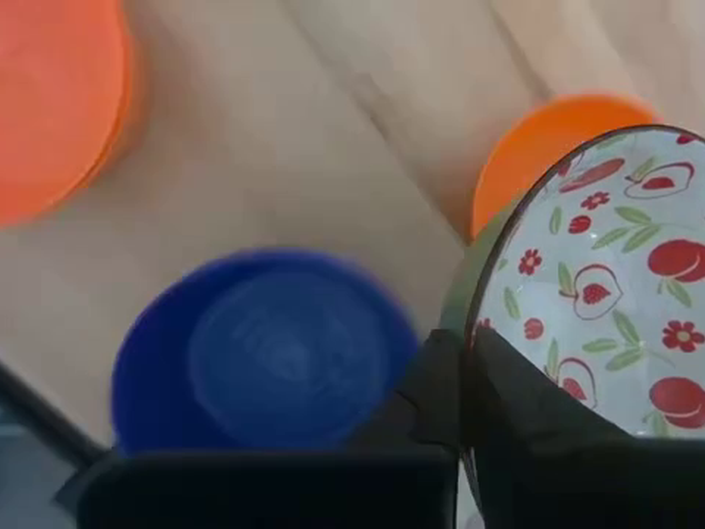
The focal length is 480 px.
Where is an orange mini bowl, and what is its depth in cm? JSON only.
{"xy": [575, 118], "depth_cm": 24.4}
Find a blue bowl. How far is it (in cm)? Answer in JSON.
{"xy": [268, 350], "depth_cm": 22.2}
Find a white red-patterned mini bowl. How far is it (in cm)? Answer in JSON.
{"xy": [630, 287], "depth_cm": 15.1}
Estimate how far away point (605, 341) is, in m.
0.151
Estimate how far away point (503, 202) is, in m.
0.251
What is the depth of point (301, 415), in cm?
22.8
